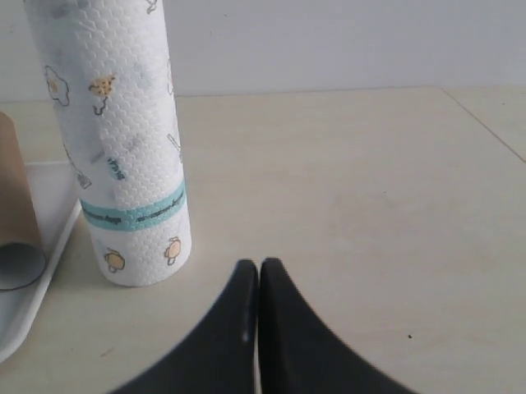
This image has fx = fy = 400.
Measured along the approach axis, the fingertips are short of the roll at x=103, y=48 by 14.7cm.
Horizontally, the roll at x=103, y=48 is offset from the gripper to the left.
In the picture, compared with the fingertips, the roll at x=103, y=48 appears higher.
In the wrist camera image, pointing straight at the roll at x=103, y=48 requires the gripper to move up.
